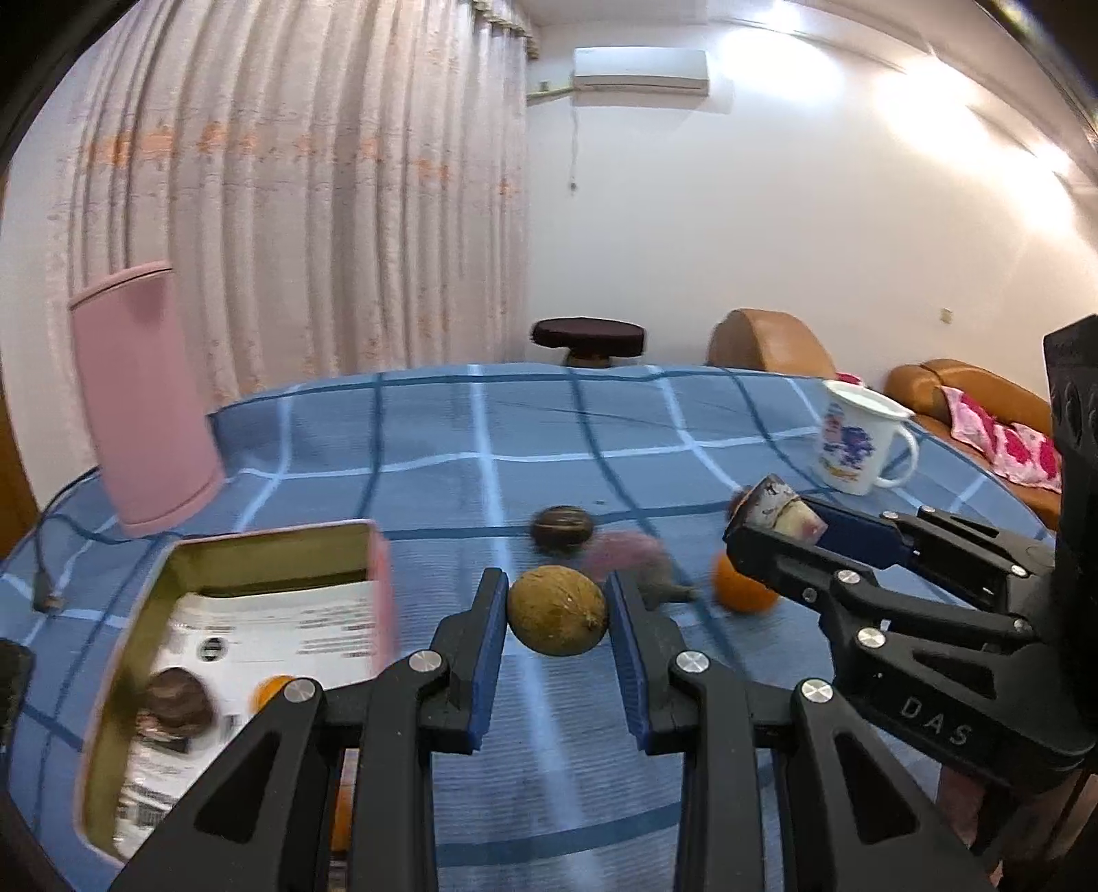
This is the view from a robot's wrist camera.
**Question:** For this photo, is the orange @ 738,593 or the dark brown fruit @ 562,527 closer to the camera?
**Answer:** The orange, by the look of it.

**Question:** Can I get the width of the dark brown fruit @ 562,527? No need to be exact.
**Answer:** My estimate is 4 cm.

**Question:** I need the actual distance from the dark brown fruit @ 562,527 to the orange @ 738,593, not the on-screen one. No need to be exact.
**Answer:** Roughly 11 cm in a straight line.

